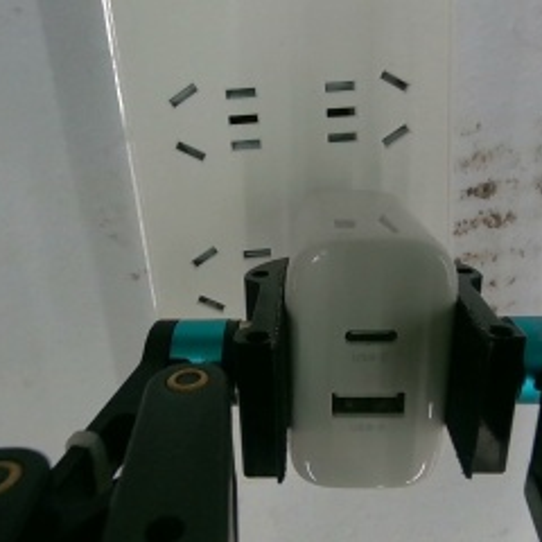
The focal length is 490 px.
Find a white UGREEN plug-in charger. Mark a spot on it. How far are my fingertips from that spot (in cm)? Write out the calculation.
Where the fingertips would meet: pixel (345, 299), depth ≈ 11.2 cm
White UGREEN plug-in charger: pixel (371, 272), depth ≈ 8.7 cm
Forward = object depth - fingertip depth = 8.7 - 11.2 = -2.5 cm
Right of the fingertips ≈ 0.3 cm
Down from the fingertips ≈ -0.6 cm
Straight-line distance = √(forward² + right² + down²) = √((-2.5)² + 0.3² + (-0.6)²) = 2.6 cm
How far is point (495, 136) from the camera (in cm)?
16.2
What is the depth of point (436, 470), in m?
0.20
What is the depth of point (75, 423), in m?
0.18
